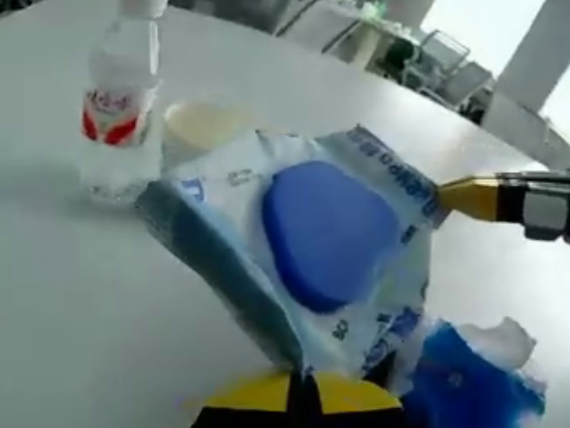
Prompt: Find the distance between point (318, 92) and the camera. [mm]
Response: 576 millimetres.

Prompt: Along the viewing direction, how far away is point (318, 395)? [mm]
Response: 92 millimetres.

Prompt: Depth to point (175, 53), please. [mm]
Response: 524 millimetres.

